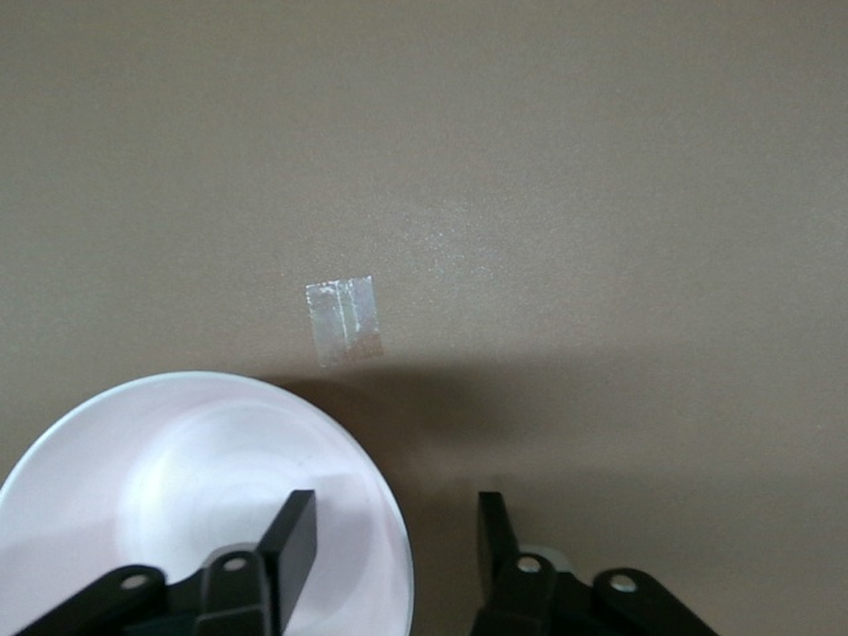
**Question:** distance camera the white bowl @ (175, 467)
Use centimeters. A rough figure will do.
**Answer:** 18 centimeters

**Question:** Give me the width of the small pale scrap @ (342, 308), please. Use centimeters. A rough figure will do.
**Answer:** 2 centimeters

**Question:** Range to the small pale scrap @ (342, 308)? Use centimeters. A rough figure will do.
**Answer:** 18 centimeters

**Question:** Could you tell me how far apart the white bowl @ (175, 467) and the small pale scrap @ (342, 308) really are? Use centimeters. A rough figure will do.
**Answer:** 8 centimeters

